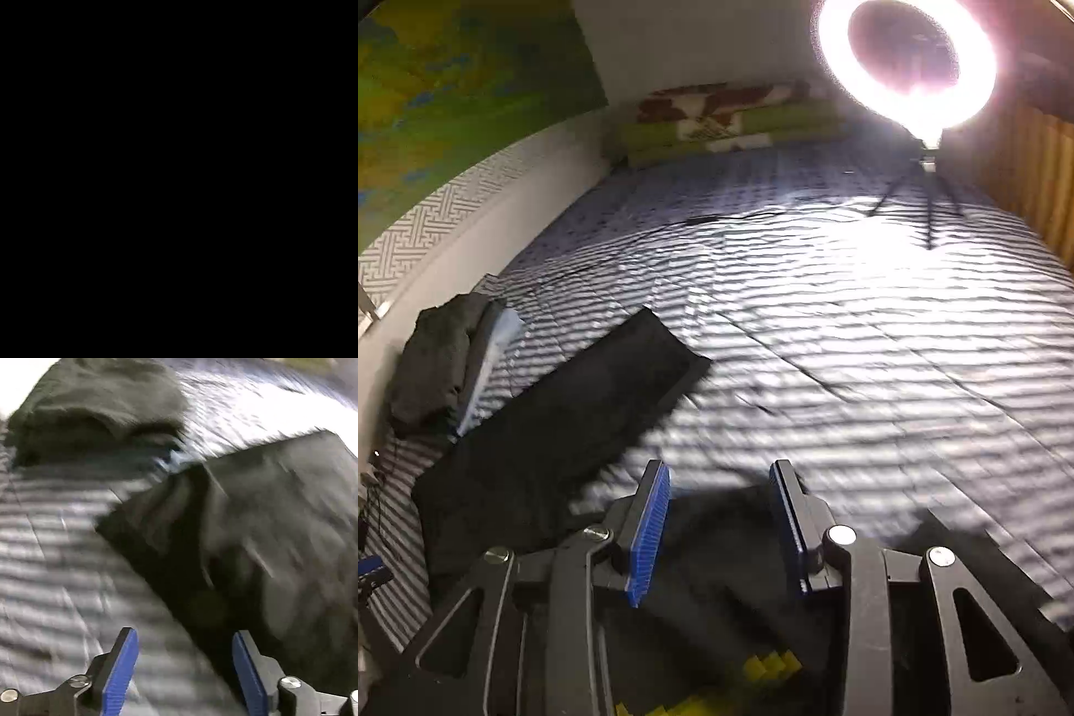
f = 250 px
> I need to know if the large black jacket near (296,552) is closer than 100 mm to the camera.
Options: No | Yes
No
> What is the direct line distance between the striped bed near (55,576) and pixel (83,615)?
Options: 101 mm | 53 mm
53 mm
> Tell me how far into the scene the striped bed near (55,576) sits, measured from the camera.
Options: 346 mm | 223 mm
223 mm
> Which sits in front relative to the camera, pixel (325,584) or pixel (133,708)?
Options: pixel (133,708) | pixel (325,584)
pixel (133,708)
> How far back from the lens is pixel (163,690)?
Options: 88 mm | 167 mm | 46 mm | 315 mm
167 mm
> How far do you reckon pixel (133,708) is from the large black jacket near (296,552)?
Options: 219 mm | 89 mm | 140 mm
219 mm
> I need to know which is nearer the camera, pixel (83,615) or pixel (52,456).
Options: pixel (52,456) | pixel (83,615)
pixel (83,615)
